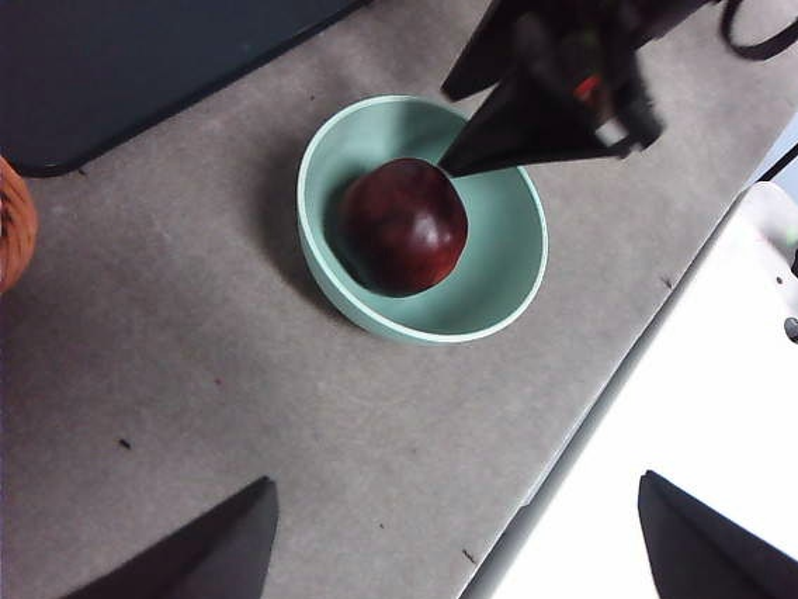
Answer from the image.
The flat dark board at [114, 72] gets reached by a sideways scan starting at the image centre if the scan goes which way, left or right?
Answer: left
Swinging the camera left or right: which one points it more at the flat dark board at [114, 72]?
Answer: left
